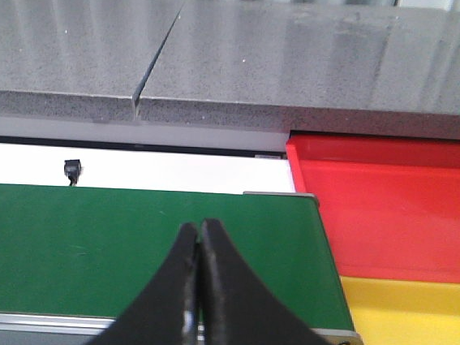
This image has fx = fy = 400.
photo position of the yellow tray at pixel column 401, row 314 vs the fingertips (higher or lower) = lower
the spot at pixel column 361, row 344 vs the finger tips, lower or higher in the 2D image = lower
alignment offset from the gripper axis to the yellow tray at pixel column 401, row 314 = right by 187 mm / down by 214 mm
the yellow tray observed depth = 380 mm
